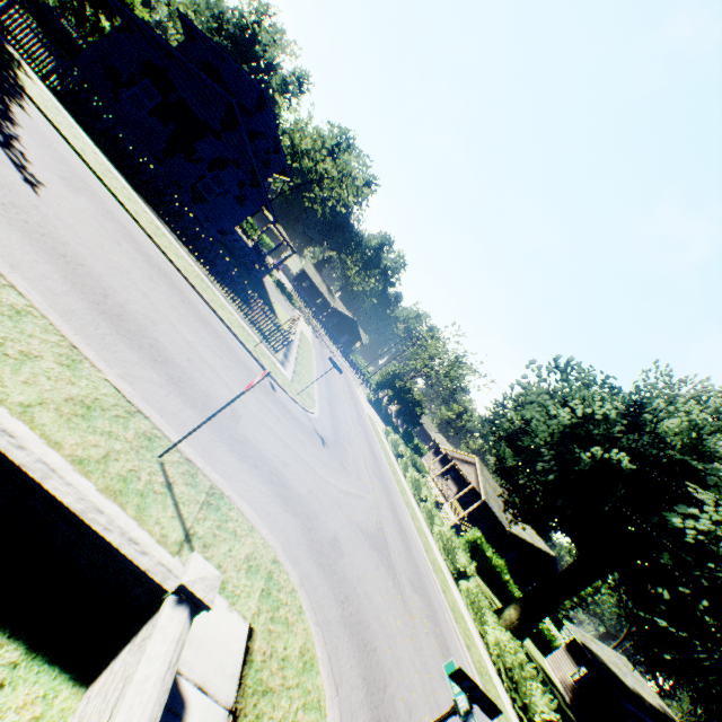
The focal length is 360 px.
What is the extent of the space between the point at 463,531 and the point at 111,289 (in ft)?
119

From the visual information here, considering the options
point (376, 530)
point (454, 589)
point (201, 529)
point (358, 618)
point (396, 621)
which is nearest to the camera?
point (201, 529)

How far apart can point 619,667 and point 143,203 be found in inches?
1838

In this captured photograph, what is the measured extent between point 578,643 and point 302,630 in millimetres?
37059

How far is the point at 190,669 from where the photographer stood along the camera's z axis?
4.11 metres

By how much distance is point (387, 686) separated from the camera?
7.54 meters

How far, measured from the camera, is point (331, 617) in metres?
7.41

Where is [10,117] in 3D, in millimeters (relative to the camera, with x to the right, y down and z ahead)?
(-9711, -6740, 10008)

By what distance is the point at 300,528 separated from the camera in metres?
8.81

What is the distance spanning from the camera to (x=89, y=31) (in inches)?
1377

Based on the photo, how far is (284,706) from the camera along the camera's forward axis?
16.0 ft

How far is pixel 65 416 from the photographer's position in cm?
491

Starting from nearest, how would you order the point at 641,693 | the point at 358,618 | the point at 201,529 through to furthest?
1. the point at 201,529
2. the point at 358,618
3. the point at 641,693

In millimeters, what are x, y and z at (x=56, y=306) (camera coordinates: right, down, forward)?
(-5445, -980, 6465)

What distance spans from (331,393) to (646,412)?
757 inches

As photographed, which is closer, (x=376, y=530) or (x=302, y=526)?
(x=302, y=526)

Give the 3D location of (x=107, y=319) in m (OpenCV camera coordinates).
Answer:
(-5.32, -0.86, 7.58)

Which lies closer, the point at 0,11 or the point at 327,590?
the point at 327,590

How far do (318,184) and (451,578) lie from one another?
58422 mm

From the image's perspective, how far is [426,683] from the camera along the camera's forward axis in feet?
30.3

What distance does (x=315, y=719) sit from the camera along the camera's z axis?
5199 millimetres

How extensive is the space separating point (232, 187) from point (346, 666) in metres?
23.9

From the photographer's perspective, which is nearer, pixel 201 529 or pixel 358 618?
pixel 201 529
